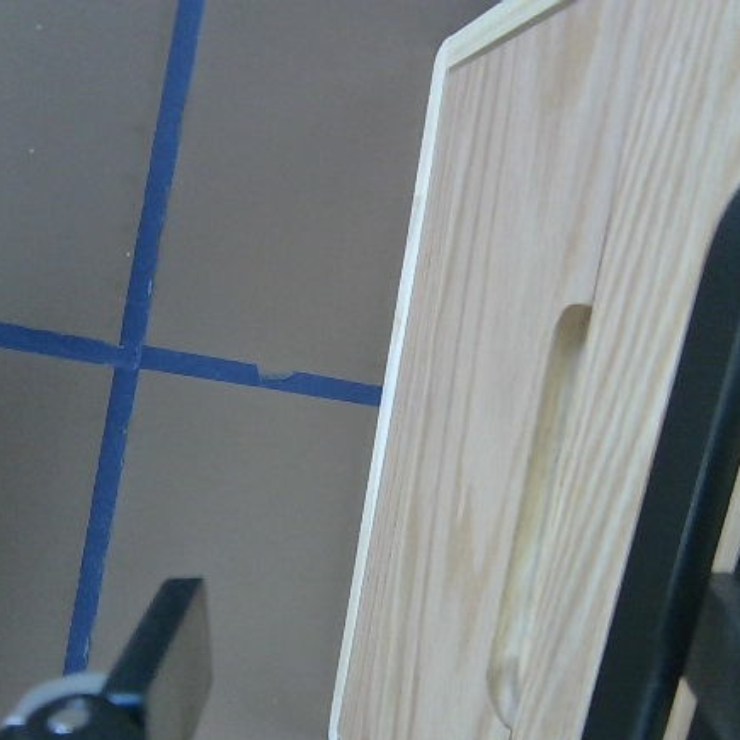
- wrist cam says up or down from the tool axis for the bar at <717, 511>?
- Up.
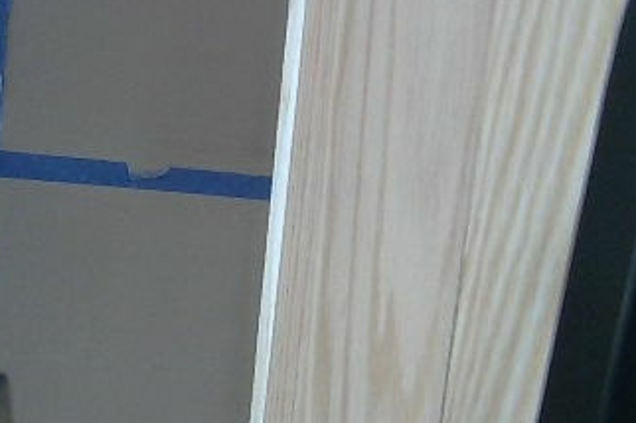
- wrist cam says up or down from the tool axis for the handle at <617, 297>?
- Up.
